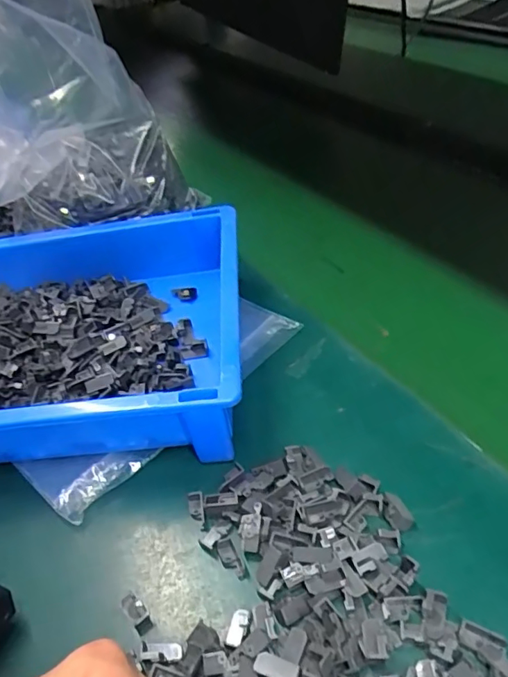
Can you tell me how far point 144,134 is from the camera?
43.0 centimetres

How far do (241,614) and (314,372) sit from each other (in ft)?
0.596

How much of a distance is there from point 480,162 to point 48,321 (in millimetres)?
459

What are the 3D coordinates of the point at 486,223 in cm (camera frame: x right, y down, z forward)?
(25.0, -12.2, 60.8)

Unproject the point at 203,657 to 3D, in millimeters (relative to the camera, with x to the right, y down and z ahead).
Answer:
(-26, 163, 253)

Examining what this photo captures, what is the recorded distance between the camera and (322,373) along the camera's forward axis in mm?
395

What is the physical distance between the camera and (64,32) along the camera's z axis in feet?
1.362

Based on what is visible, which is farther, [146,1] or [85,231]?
[146,1]

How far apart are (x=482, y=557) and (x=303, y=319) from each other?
0.212 meters

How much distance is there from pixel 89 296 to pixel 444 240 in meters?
0.407

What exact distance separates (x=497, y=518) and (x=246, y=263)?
0.293m

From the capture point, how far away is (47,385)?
372 mm

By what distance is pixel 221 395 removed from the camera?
30.0cm

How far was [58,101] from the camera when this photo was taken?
0.515m

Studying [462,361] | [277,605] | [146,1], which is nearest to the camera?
[277,605]

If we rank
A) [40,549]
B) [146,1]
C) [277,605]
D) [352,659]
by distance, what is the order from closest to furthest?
[352,659]
[277,605]
[40,549]
[146,1]

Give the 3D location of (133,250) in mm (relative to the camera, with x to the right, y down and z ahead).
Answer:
(-106, -76, 458)

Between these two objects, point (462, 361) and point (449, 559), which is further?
point (462, 361)

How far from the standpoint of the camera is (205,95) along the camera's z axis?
0.966 m

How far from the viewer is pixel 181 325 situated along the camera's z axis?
1.364 ft

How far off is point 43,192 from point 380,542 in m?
0.389

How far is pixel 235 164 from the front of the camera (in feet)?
2.152

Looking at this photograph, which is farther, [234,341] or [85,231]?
[85,231]
